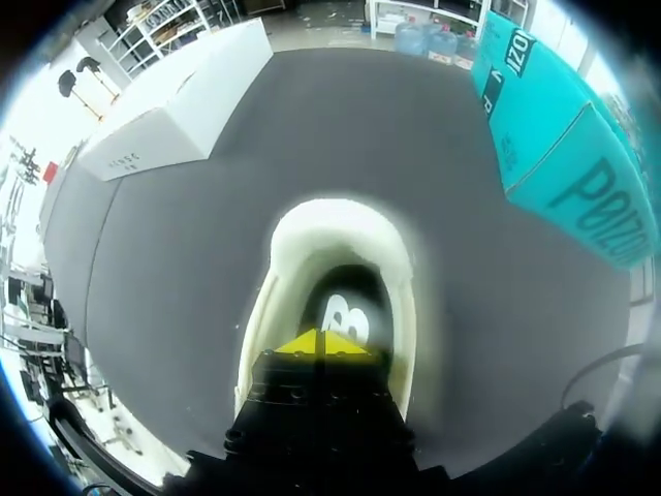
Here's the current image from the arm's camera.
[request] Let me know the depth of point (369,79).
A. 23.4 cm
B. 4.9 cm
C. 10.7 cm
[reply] A.
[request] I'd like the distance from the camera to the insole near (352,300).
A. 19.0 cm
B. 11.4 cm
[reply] B.
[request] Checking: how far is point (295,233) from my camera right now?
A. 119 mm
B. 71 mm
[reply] B.
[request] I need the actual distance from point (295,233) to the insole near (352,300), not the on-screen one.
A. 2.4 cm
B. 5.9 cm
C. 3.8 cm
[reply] B.
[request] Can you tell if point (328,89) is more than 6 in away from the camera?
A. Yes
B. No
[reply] A.
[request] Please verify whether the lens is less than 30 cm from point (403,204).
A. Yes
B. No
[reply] A.
